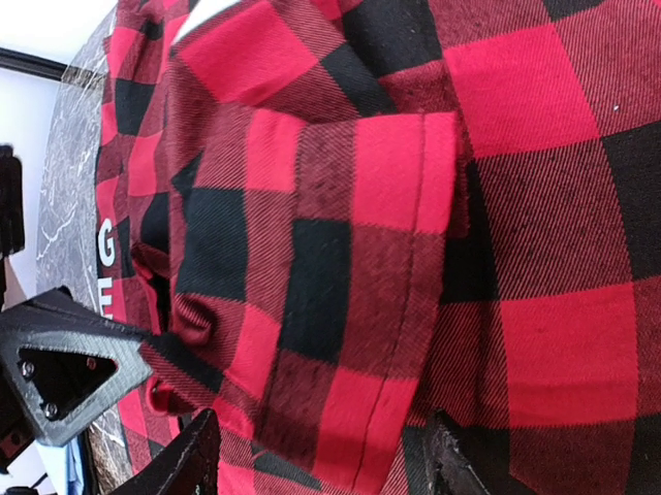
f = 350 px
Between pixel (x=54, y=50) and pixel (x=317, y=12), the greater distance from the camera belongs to pixel (x=54, y=50).
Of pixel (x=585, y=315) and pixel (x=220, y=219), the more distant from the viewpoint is pixel (x=220, y=219).
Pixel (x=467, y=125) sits 3.7 inches from the camera.
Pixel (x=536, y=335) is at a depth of 3.3 inches.
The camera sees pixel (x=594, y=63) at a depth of 2.9 inches.
